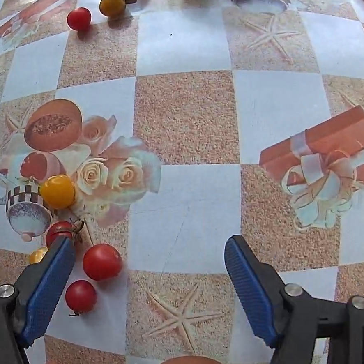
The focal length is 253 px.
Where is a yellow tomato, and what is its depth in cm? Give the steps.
Location: (57, 191)
Edges: (55, 175), (61, 209)
Apparent size = √((61 - 55)² + (209 - 175)²) = 35 px
Actual size ≈ 2.2 cm
Depth = focal length × actual size / apparent size = 253 × 2.2 / 35 = 15.9 cm
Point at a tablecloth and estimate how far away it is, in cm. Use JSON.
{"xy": [188, 116], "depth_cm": 15.4}
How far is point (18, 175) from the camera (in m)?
0.178
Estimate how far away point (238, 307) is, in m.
0.126
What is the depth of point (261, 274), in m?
0.080
